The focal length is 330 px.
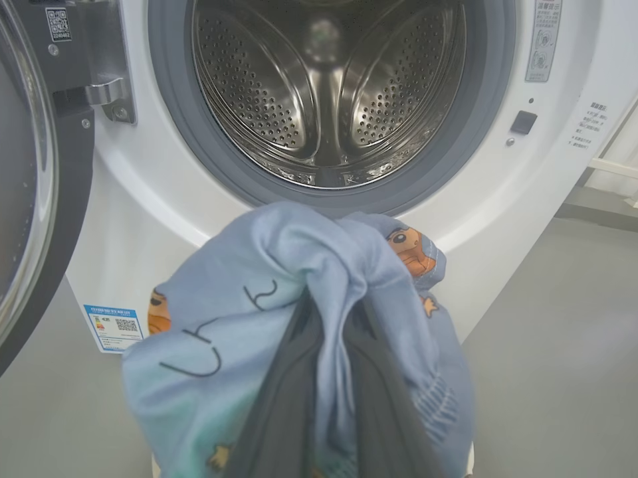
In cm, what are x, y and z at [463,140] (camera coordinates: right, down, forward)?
(14.6, -10.0, 32.3)

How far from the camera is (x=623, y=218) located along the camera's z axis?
118.6 centimetres

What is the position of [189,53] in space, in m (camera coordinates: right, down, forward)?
(-0.108, -0.154, 0.272)

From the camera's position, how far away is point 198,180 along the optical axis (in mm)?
342

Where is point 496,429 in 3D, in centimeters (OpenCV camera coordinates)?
(29.2, 31.7, 52.7)

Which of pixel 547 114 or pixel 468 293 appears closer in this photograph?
pixel 547 114

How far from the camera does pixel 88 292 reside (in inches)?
16.68

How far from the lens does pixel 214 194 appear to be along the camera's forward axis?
1.164 ft

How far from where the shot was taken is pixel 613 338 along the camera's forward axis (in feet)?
2.389

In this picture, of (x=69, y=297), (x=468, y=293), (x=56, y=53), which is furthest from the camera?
(x=69, y=297)

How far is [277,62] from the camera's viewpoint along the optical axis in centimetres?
54.4

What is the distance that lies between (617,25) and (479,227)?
0.223 m

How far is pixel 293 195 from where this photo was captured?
0.381m

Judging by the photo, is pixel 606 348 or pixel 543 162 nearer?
pixel 543 162

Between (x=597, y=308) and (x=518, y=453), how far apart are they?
0.536 m

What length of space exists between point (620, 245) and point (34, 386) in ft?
5.282

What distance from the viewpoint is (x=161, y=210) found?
1.163 feet

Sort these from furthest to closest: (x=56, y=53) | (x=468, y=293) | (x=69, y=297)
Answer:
(x=69, y=297) > (x=468, y=293) > (x=56, y=53)

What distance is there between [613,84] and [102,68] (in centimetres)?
44.1

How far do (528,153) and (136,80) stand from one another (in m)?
0.379

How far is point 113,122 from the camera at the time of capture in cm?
29.9

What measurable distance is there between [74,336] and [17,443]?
161mm
